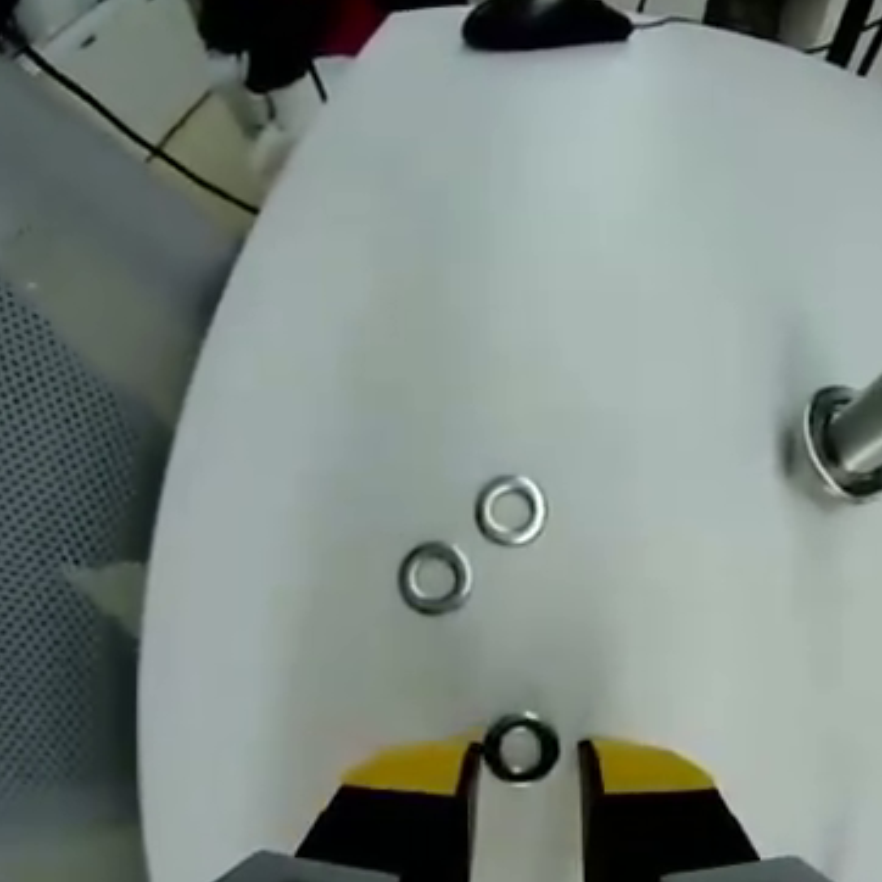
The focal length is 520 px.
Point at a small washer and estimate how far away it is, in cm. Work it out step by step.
Location: (505, 488)
Endpoints: (476, 510), (546, 510)
Span in the image = 546 − 476 = 70 px
Physical span ≈ 1.9 cm
Depth = focal length × physical span / span in the image = 520 × 1.9 / 70 = 14.1 cm
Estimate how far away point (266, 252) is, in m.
0.168
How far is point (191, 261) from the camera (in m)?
0.160
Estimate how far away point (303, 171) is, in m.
0.182
